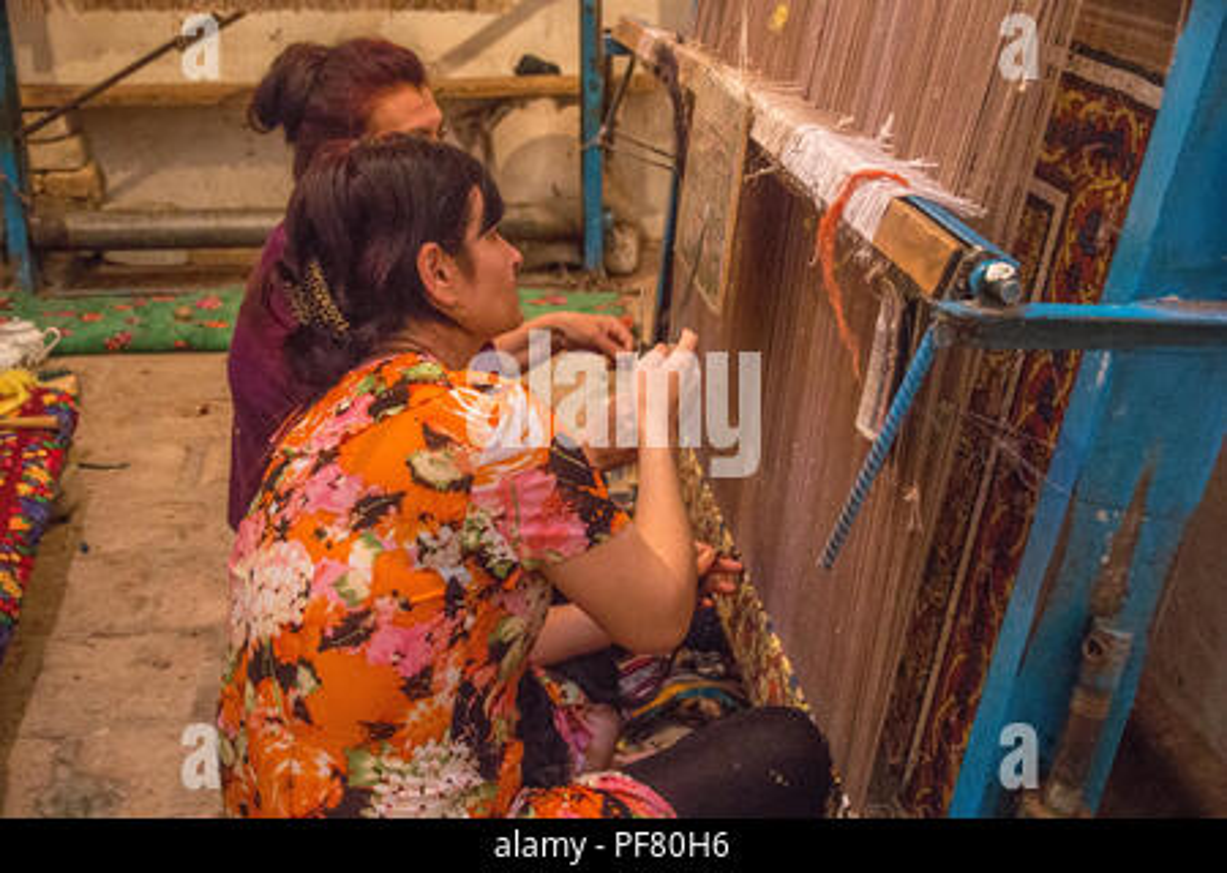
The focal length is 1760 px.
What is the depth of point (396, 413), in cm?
222.7
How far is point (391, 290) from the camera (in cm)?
234.1
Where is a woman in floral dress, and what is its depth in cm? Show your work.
Position in the image: (432, 530)
Endpoints: (372, 143), (481, 814)
Apparent size = √((481 − 372)² + (814 − 143)²) = 680 px
Actual size ≈ 87.5 cm
Depth = focal length × actual size / apparent size = 1760 × 87.5 / 680 = 226.5 cm
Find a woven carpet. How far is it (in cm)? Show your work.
Position in the image: (1015, 418)
Endpoints: (906, 806), (1097, 20)
Apparent size = √((1097 − 906)² + (806 − 20)²) = 809 px
Actual size ≈ 108.1 cm
Depth = focal length × actual size / apparent size = 1760 × 108.1 / 809 = 235.2 cm
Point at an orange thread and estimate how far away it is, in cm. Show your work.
Position in the image: (830, 252)
Endpoints: (854, 173), (857, 380)
Apparent size = √((857 − 854)² + (380 − 173)²) = 207 px
Actual size ≈ 23.9 cm
Depth = focal length × actual size / apparent size = 1760 × 23.9 / 207 = 203.2 cm
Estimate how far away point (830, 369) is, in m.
2.397
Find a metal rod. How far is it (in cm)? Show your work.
Position in the image: (882, 446)
Endpoints: (824, 568), (936, 331)
Apparent size = √((936 − 824)² + (568 − 331)²) = 262 px
Actual size ≈ 27.9 cm
Depth = focal length × actual size / apparent size = 1760 × 27.9 / 262 = 187.4 cm
